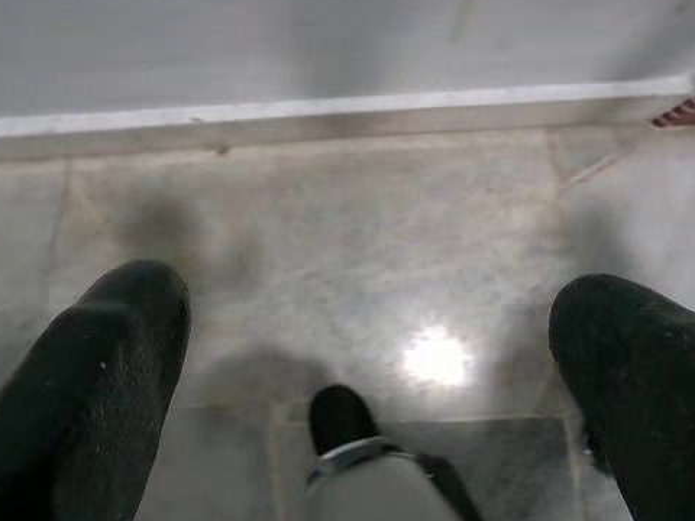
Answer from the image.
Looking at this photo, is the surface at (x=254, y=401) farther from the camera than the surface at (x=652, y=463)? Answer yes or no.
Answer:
yes
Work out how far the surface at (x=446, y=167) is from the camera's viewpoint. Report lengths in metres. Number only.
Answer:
0.678
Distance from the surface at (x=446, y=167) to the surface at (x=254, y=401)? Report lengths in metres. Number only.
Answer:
0.342
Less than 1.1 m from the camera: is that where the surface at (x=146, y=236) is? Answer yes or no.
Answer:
yes
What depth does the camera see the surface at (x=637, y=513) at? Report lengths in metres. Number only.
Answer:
0.082
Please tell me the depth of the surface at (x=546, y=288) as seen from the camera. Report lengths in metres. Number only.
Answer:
0.669
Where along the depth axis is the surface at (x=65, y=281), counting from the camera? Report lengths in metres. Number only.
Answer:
0.660
